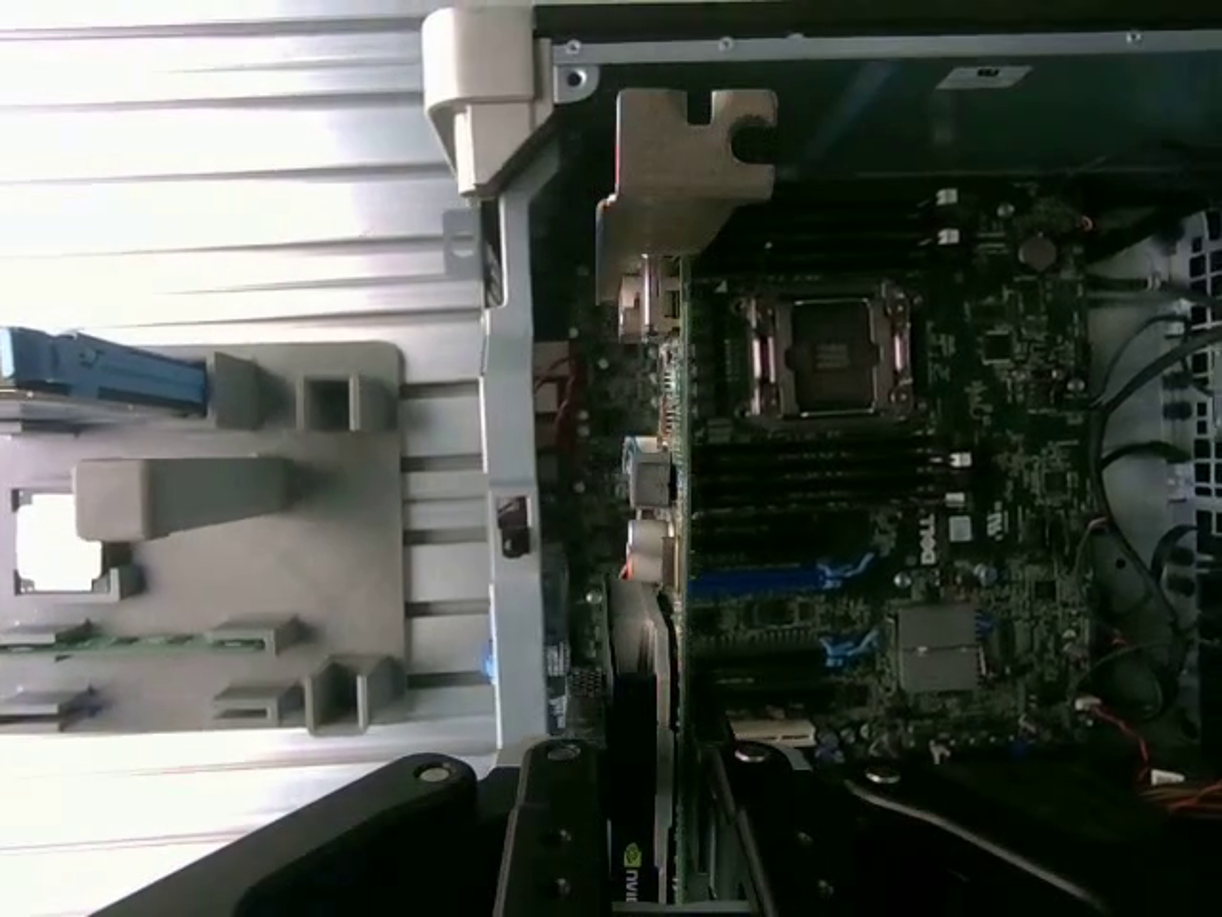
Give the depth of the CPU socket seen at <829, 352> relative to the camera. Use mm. It's roughly 394 mm from the lens.
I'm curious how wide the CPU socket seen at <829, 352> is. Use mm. Probably around 84 mm.
